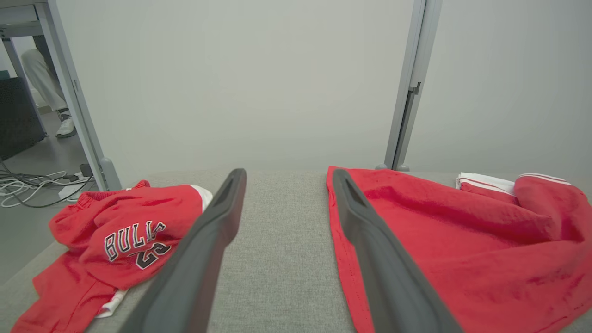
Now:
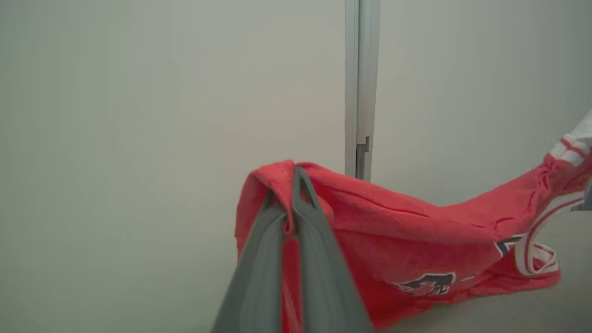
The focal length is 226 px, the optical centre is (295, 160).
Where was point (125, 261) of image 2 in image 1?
[244, 129]
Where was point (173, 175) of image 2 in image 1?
[279, 80]
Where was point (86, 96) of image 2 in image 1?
[245, 26]
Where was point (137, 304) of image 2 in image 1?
[243, 159]
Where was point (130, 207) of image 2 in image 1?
[253, 96]
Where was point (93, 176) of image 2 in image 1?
[239, 73]
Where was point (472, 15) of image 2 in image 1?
out of view
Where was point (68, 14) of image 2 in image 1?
out of view
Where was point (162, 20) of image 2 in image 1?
out of view
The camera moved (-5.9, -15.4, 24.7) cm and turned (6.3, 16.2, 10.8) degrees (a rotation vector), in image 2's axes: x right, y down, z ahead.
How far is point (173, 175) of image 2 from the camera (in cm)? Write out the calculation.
Same point in image 1: (279, 80)
Lens distortion: small
Corrected for the turn = (279, 80) rotated by (-6.3, -16.2, -10.8) degrees = (200, 113)
Disparity in y = 113 - 175 = -62 px
Pixels from centre = 113 - 160 = -47 px
Depth = (focal length * move down - pixels from centre * move ahead) / disparity = (226 * (-15.4) - (-47) * 24.7) / (-62) = (-3480.4 - (-1160.9)) / (-62) = -2319.5 / (-62) = 37.4 cm
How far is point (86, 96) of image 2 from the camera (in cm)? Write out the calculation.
Same point in image 1: (245, 26)
Lens distortion: too large to triangulate
Estimated depth: about 30.6 cm
